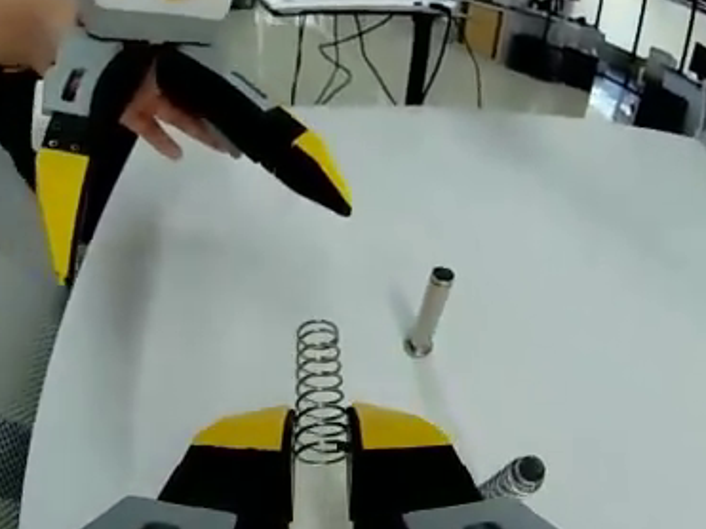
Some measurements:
**Compute the depth of the point at (623, 314) in camera coordinates.
a. 53 centimeters
b. 26 centimeters**
b

**Which has the lower depth value, the point at (467, 387) or the point at (261, 273)?
a. the point at (261, 273)
b. the point at (467, 387)**
b

**If I drew a straight line from the point at (522, 482) to the point at (193, 400), how long would it be?
a. 30 centimeters
b. 15 centimeters**
b

**If you measured from the camera, would the point at (522, 482) or the point at (23, 383) be closer?
a. the point at (522, 482)
b. the point at (23, 383)**
a

**How far does the point at (193, 400) lie from the point of view of this shot?
a. 38 centimeters
b. 18 centimeters
c. 9 centimeters**
b

**Range to the point at (153, 86)?
a. 10 centimeters
b. 5 centimeters
c. 21 centimeters**
c

